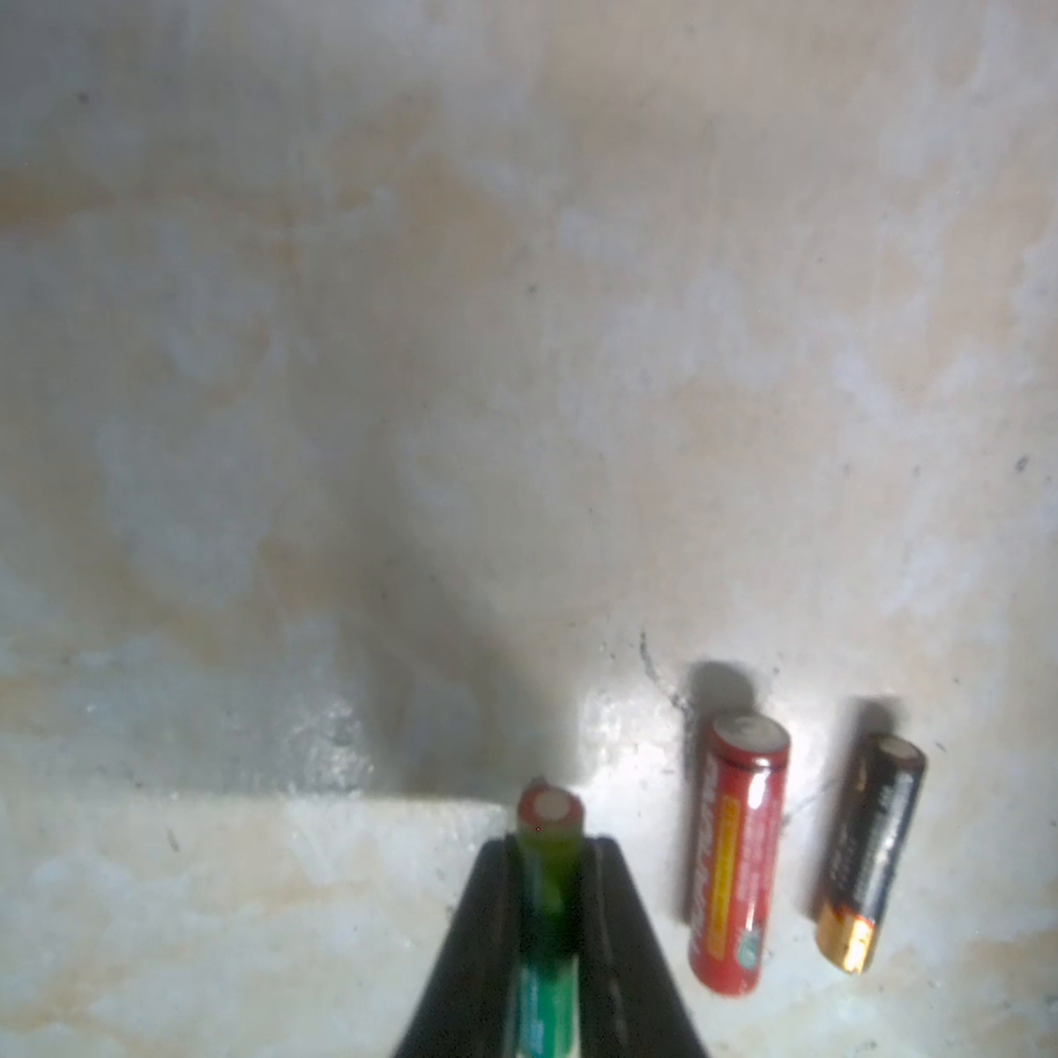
Set the gripper width for the red battery located at (737,851): how wide is it? Answer in a sentence. -> The breadth of the red battery located at (737,851) is about 1.4cm.
how long the black battery located at (869,851) is? Answer in a sentence. -> At full length, the black battery located at (869,851) measures close to 4.4cm.
The green battery located at (549,880) or the black battery located at (869,851), which one's closer? Answer in a sentence. -> Looking at the black battery located at (869,851) and the green battery located at (549,880), what sits nearer the lens is the green battery.
The red battery located at (737,851) — real length? Answer in a sentence. -> The physical length of the red battery located at (737,851) comes to roughly 4.9cm.
